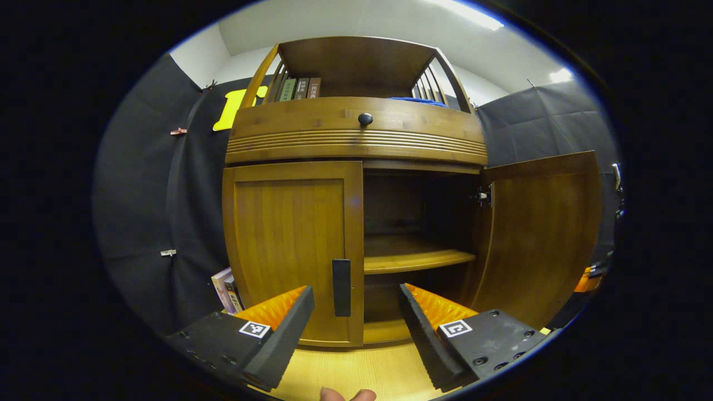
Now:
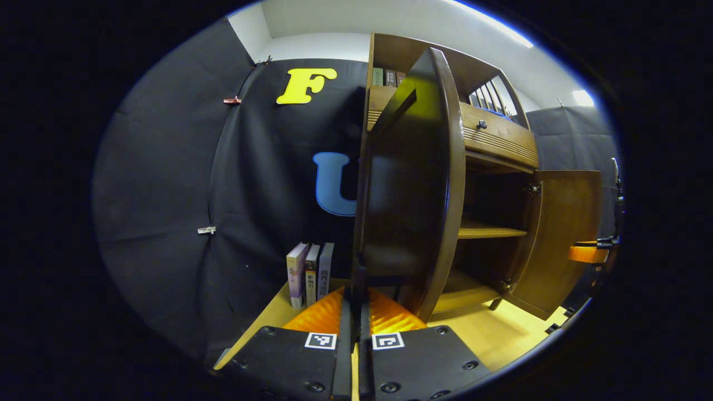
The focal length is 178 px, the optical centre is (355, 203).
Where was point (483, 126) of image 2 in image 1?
[368, 120]
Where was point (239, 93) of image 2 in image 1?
[185, 123]
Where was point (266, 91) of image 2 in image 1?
[206, 118]
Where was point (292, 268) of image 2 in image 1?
[218, 288]
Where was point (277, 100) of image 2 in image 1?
[213, 127]
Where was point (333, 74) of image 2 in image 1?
[264, 92]
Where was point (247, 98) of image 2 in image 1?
[191, 127]
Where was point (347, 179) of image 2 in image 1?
hidden
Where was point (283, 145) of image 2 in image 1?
[218, 170]
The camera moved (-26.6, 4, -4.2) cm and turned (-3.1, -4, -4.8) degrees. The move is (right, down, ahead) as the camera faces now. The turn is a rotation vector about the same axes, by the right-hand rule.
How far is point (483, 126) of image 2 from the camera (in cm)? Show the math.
Same point in image 1: (368, 120)
Lens distortion: too large to triangulate
Depth by eye ≈ 31.7 cm
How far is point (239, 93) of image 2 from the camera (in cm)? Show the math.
Same point in image 1: (185, 123)
Lens distortion: too large to triangulate
Depth by eye ≈ 62.4 cm
